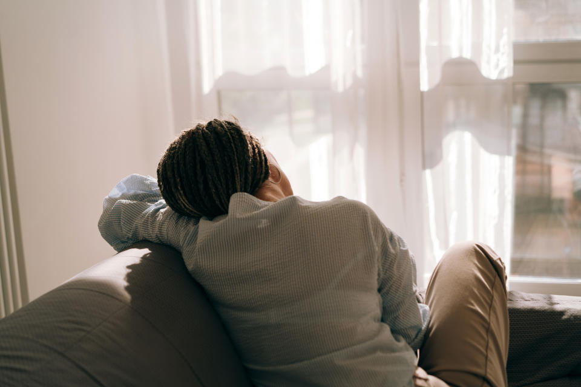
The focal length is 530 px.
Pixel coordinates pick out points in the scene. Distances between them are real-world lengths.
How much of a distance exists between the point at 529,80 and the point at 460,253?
3.73ft

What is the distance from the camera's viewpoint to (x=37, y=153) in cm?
159

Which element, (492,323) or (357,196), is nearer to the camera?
(492,323)

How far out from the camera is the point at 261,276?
904 mm

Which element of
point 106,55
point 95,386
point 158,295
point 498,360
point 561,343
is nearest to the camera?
point 95,386

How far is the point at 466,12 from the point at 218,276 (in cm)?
154

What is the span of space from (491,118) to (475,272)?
3.39ft

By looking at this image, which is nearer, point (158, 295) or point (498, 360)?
point (158, 295)

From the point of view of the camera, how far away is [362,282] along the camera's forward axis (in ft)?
3.08

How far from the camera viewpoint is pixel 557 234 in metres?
2.18

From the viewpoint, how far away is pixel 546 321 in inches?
53.9

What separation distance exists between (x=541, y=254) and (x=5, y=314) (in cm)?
197

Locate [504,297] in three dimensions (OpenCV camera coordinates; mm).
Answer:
(474, 230, 1177)

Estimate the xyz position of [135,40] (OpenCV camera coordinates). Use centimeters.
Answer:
(-64, -63, 219)

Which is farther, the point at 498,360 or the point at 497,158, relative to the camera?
the point at 497,158

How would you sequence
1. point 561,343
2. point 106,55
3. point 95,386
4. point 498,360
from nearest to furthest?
point 95,386 → point 498,360 → point 561,343 → point 106,55

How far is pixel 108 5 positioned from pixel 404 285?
1604 mm

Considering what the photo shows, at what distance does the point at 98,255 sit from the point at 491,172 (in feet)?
4.95

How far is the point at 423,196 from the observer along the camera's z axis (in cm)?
211

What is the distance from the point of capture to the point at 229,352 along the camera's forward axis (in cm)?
92

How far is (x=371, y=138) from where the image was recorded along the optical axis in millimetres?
2113

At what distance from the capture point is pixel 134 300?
0.84 meters

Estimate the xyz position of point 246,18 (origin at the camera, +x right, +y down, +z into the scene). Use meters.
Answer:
(-0.18, -0.71, 2.14)
